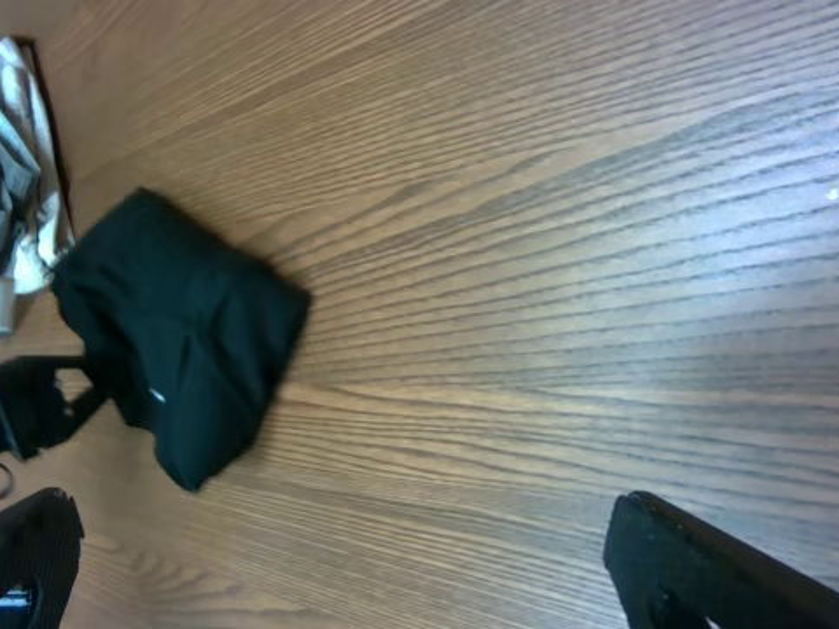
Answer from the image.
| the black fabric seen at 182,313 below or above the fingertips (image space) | Above. |
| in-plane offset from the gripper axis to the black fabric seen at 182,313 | 0.117 m left; 0.099 m down. |
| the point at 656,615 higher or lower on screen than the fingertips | Lower. |
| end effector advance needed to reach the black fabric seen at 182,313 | 0.298 m. |
